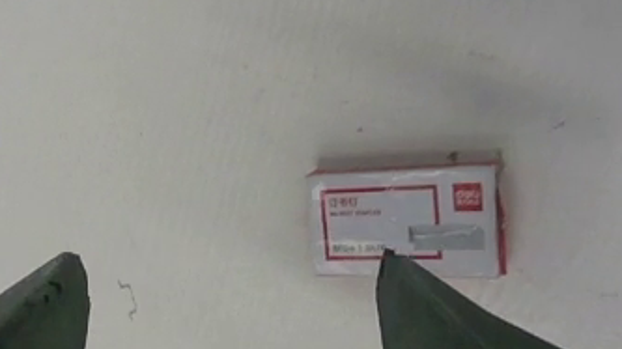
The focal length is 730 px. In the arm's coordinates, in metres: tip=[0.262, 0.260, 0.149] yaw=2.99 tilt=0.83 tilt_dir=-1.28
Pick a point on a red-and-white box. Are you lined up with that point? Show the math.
Red-and-white box: at (430, 213)
Going straight down, the gripper lands at: (388, 182)
Gap right in the picture ≈ 0.017 m
Gap up in the picture ≈ -0.011 m
Picture right, in the arm's axes = (cos(yaw), sin(yaw)) = (cos(2.99), sin(2.99)) = (-0.989, 0.151)
Picture up, in the arm's axes = (-sin(yaw), cos(yaw)) = (-0.151, -0.989)
Move = gap right · picture right + gap up · picture up = 0.017 · (-0.989, 0.151) + (-0.011) · (-0.151, -0.989) = (-0.015, 0.013) m
Goal = tip + move = (0.262, 0.260) + (-0.015, 0.013) = (0.247, 0.273) m
Length of the move = √((-0.015)² + 0.013²) = 0.01985 m
Lined up (within 0.02 m)? 0.01985 < 0.02, so yes
